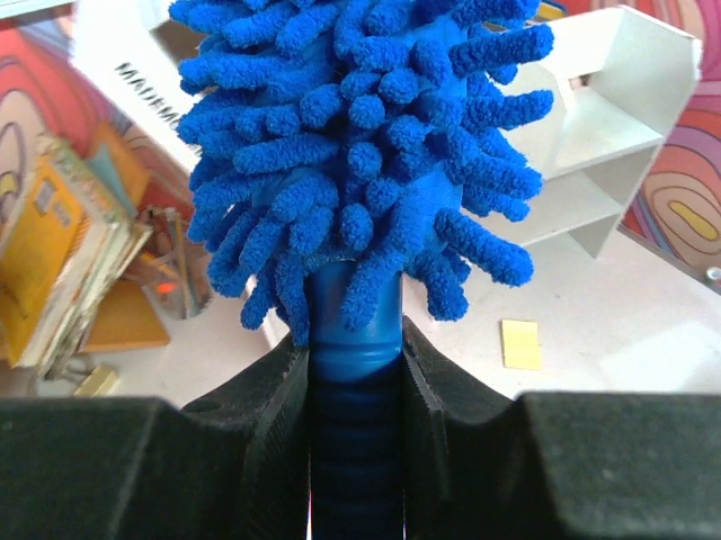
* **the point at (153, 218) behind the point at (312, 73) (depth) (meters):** 0.550
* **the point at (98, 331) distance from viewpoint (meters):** 0.624
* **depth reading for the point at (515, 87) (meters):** 0.540
